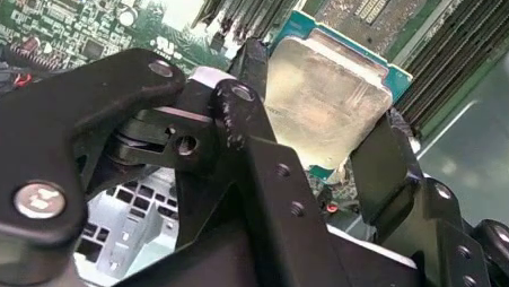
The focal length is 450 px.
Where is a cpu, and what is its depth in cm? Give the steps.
Pixel: (331, 88)
Endpoints: (267, 66), (370, 129)
Size in pixels = sqrt((370 - 267)^2 + (129 - 66)^2) = 121 px
Physical size ≈ 4.1 cm
Distance from the camera = focal length * physical size / size in pixels = 450 * 4.1 / 121 = 15.2 cm
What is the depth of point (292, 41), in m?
0.13
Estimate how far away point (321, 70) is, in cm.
13.9
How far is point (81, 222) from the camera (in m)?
0.06
